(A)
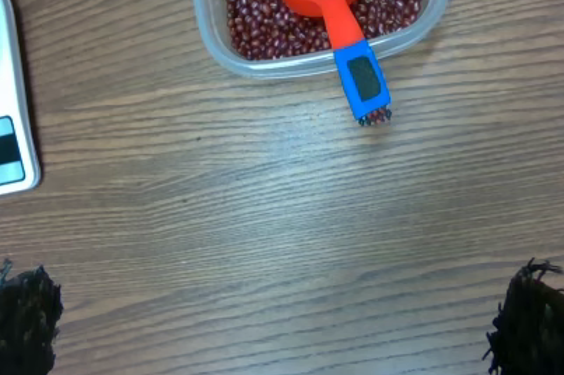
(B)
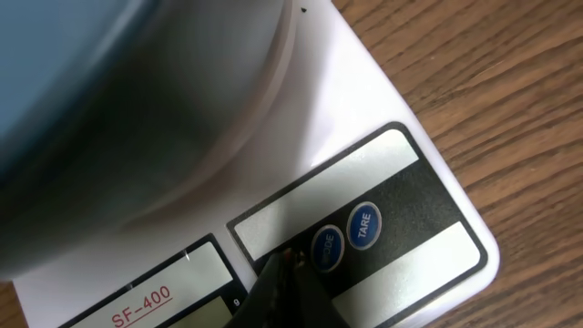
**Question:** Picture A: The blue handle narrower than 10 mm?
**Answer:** No.

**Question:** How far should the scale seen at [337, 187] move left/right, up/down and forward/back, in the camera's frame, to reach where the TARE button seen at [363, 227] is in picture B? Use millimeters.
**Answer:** right by 8, then down by 13, then back by 1

